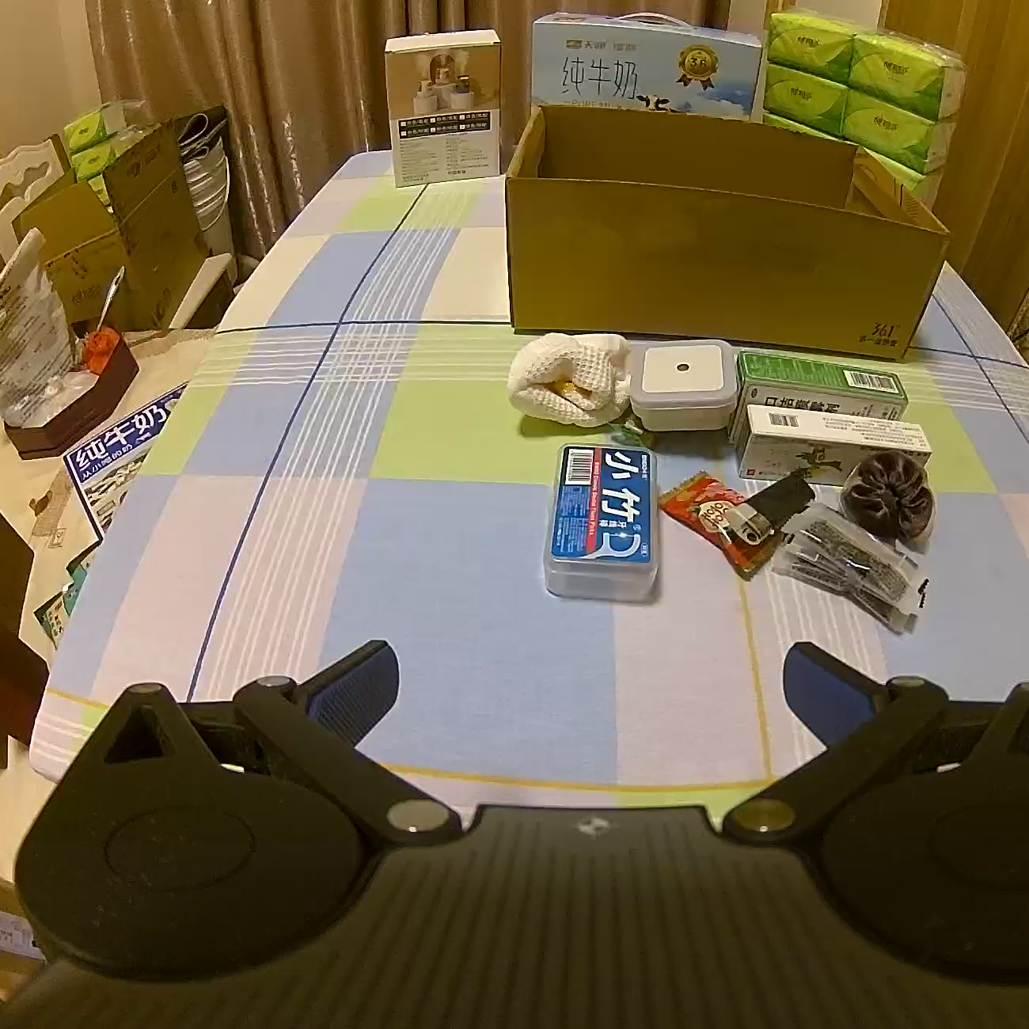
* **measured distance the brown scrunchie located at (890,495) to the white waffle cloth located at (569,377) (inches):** 8.2
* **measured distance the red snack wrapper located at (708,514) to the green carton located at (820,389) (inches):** 4.3
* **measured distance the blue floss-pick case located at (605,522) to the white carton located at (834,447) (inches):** 6.1
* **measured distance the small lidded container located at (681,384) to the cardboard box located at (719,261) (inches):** 4.6
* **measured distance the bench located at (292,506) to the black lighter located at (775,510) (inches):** 11.2
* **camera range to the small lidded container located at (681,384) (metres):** 0.344
